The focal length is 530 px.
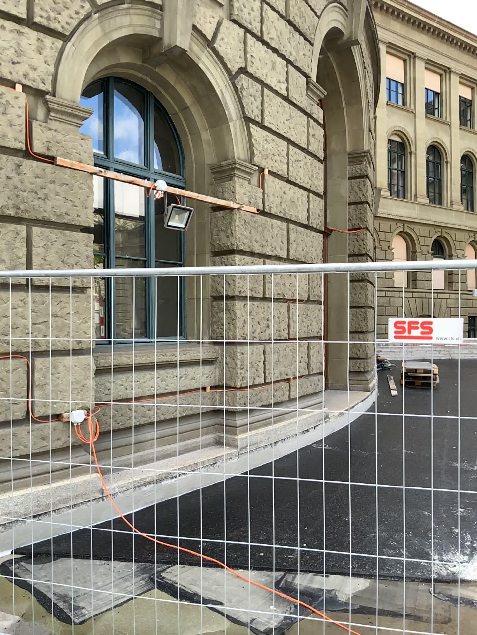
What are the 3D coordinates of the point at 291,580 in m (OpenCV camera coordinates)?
(0.32, 1.64, 3.26)

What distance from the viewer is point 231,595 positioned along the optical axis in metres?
3.23

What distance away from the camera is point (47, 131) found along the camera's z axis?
4145 mm

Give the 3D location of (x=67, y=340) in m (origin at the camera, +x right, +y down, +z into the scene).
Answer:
(-1.36, 0.19, 4.17)

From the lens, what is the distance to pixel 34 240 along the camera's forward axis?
405 cm

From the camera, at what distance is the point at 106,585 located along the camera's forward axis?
132 inches

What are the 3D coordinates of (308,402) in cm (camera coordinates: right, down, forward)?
(30, 38, 231)

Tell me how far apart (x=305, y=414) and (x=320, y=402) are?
10 cm

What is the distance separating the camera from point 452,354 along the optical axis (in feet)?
6.77

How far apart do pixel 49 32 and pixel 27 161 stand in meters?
1.11

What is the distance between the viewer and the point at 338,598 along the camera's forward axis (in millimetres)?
3203

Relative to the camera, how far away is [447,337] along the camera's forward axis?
209cm

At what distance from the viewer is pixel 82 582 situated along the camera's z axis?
11.1 feet

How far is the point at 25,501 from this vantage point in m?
3.94

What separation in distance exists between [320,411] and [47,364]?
101 inches
